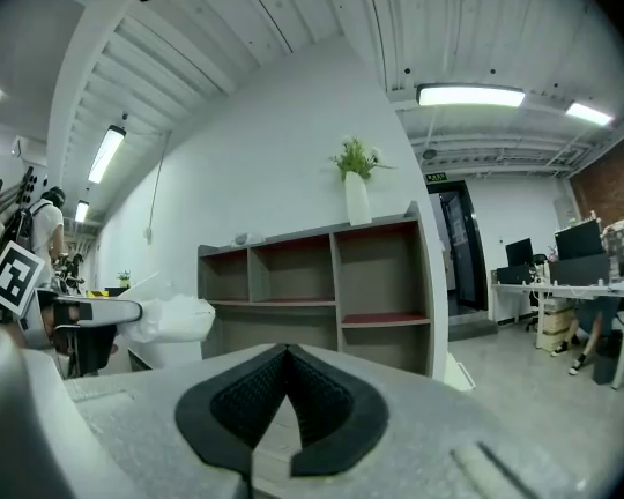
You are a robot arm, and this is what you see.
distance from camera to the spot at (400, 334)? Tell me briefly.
Around 50.2 cm.
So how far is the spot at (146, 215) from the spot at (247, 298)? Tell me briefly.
Roughly 152.9 cm in a straight line.
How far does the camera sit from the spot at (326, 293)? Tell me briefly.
Somewhere near 62.3 cm.
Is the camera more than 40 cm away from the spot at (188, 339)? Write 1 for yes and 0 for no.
0
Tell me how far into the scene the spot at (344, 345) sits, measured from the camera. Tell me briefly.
50.6 cm, roughly.
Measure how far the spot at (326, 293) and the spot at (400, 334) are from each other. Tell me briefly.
Close to 28.6 cm.
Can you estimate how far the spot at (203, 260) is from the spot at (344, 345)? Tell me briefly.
They're about 70.3 cm apart.
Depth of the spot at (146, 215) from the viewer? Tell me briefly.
Around 126.0 cm.
